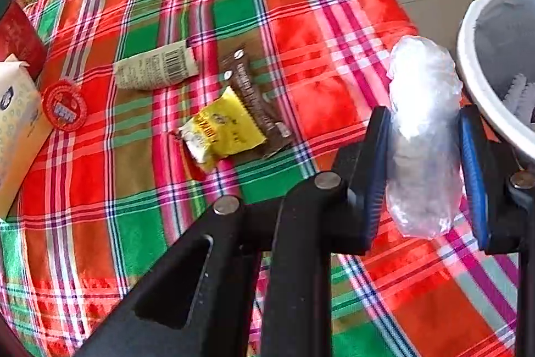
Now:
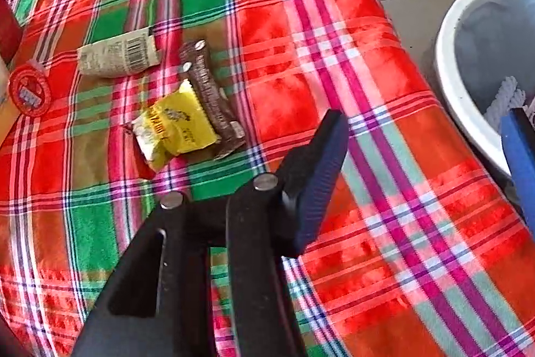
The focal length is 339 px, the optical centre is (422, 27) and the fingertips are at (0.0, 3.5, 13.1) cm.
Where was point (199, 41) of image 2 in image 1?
[238, 50]
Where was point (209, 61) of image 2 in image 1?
[249, 68]
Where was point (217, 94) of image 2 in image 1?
[260, 98]
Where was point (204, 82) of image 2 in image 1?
[246, 88]
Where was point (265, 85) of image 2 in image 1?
[306, 88]
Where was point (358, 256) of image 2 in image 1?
[402, 235]
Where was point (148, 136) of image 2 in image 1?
[199, 140]
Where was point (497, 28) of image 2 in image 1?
[511, 26]
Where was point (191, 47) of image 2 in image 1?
[231, 56]
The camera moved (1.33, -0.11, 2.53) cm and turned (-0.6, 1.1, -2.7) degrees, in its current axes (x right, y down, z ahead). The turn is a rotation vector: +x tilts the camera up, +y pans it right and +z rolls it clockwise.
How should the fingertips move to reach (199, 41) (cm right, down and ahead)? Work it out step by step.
Match in image 1: (238, 50)
Lens distortion: too large to triangulate
Depth ≈ 20.6 cm
Right of the camera ≈ -16.1 cm
Down from the camera ≈ 1.0 cm
From the fingertips = (right, down, depth) - fingertips = (-16.1, 1.0, 20.6) - (0.0, 3.5, 13.1) = (-16.1, -2.5, 7.5) cm
Between the fingers? no
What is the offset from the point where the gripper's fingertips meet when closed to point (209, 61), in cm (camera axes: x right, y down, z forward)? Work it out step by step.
Match in image 1: (249, 68)
Lens distortion: too large to triangulate
Depth ≈ 20.0 cm
Right of the camera ≈ -14.8 cm
Down from the camera ≈ 2.3 cm
From the fingertips = (right, down, depth) - fingertips = (-14.8, 2.3, 20.0) - (0.0, 3.5, 13.1) = (-14.8, -1.2, 6.9) cm
Between the fingers? no
